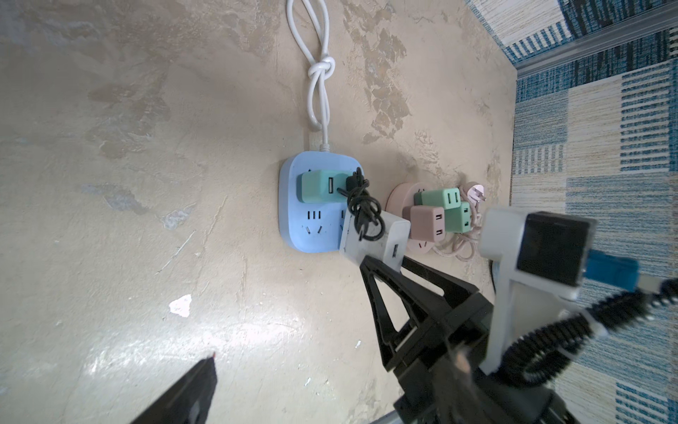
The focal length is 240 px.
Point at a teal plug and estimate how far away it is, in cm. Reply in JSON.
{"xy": [321, 181], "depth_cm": 22.8}
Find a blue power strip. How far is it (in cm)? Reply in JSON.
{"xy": [311, 223], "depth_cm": 25.4}
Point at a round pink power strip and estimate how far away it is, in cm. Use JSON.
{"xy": [401, 199], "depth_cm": 35.5}
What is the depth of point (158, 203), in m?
0.192
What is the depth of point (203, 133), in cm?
20.7
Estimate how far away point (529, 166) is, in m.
0.657
